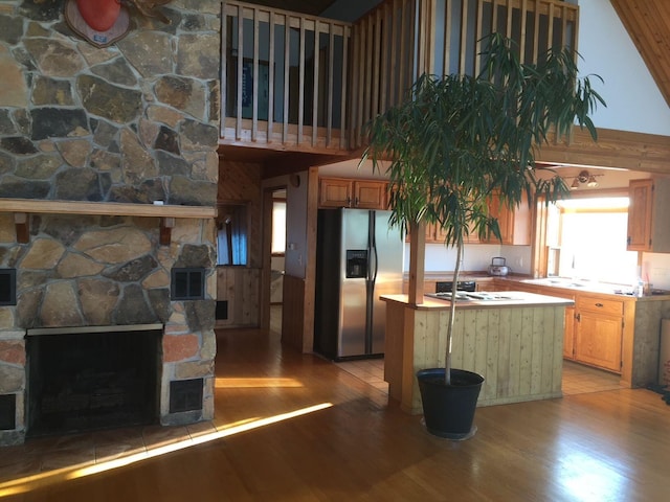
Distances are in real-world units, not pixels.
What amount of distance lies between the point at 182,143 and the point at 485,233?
216cm

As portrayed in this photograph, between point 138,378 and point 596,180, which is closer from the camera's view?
point 138,378

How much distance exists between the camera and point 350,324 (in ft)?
20.0

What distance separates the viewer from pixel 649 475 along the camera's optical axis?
11.0 ft

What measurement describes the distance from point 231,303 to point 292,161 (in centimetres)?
219

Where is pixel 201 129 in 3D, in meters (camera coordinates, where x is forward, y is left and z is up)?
(3.97, 0.94, 0.86)

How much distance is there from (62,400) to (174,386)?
38.9 inches

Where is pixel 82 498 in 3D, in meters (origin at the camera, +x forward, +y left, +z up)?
(2.93, 1.31, -1.28)

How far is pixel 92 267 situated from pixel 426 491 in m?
2.52

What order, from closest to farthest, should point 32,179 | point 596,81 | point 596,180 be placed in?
point 32,179, point 596,81, point 596,180

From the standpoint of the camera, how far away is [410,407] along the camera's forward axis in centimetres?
441

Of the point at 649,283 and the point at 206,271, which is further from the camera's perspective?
the point at 649,283

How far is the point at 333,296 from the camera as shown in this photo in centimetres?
615

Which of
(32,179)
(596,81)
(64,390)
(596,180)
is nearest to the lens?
(32,179)

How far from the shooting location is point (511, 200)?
3631 mm

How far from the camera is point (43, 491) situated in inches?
118

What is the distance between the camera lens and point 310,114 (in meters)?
6.87

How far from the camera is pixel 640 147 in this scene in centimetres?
534

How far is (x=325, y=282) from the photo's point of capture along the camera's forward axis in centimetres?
632

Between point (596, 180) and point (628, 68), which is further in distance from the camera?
point (596, 180)

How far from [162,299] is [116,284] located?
32cm

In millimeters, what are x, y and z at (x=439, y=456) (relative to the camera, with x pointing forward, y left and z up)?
(3574, -659, -1301)

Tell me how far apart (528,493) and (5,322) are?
328cm
